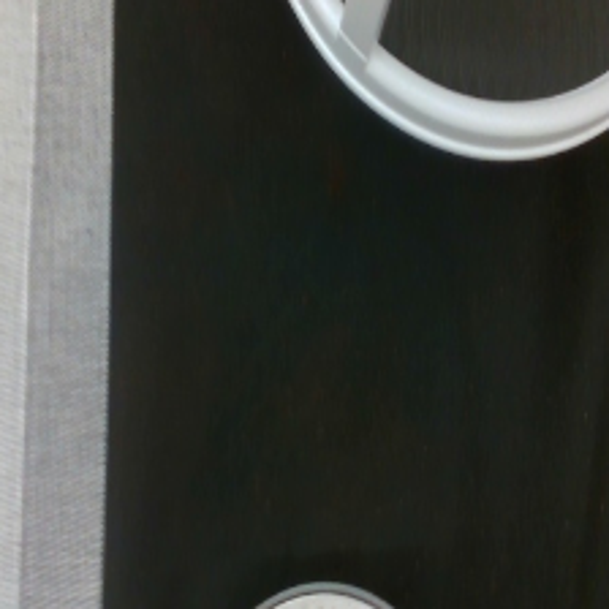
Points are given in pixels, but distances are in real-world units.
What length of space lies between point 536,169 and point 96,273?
0.254 meters

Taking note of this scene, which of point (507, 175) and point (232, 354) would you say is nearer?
point (232, 354)

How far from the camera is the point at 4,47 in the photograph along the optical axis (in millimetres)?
372

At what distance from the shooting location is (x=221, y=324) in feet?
1.203

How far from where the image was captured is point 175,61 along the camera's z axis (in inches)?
14.98

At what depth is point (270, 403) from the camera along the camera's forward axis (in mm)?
365

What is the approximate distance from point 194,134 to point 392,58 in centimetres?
11.4

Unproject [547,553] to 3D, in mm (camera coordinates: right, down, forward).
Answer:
(128, 91, 370)

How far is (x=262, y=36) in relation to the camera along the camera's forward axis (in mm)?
387

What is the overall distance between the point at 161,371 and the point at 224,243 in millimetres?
58

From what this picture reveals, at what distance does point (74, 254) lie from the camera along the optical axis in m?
0.363

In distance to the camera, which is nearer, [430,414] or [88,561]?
[88,561]

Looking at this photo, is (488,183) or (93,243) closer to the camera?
(93,243)

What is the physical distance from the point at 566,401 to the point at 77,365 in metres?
0.270

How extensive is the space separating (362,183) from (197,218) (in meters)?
0.095

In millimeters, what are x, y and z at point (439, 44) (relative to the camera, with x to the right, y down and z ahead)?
(71, -99, 380)

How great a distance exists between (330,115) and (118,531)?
19.1cm

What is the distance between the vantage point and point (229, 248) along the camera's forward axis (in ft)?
1.220

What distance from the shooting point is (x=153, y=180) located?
37.2 centimetres

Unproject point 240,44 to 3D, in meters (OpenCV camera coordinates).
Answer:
(-0.042, -0.100, 0.385)

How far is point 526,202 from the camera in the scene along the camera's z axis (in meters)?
0.392
